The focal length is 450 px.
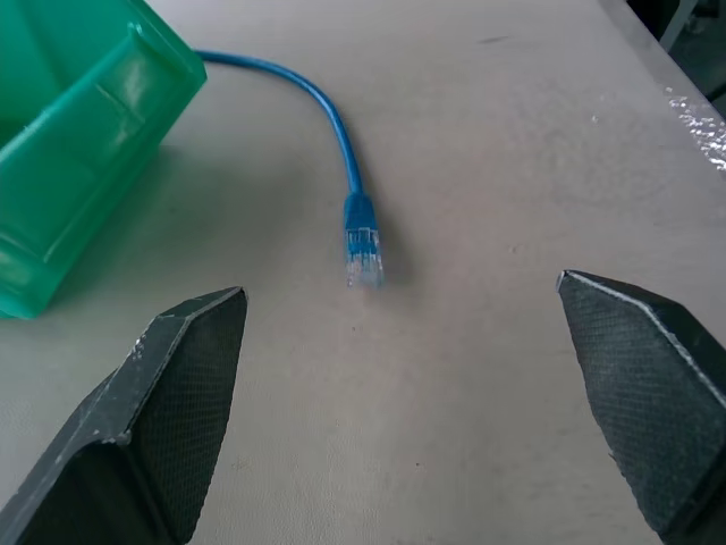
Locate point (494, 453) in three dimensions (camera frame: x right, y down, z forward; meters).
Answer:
(0.035, 0.048, 0.118)

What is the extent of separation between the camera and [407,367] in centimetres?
13.5

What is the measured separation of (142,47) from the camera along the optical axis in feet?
0.516

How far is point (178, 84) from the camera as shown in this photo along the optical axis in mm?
172

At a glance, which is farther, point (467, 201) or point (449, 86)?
point (449, 86)

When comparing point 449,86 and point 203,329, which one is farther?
point 449,86

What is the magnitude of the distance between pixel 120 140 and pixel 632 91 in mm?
258

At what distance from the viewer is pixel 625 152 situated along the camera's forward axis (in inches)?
8.25

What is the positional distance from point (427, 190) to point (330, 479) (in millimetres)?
120

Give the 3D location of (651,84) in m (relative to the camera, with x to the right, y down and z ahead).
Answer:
(0.166, -0.108, 0.254)

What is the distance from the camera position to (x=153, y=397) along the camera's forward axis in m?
0.061

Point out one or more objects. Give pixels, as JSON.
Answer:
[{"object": "blue cable", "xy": [361, 233]}]

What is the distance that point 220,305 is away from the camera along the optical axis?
0.276 feet

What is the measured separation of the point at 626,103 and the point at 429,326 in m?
0.187

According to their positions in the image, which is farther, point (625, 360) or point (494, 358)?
point (494, 358)

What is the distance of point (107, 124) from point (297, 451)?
0.386 feet

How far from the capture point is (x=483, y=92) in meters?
0.242

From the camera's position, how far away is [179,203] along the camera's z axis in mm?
180
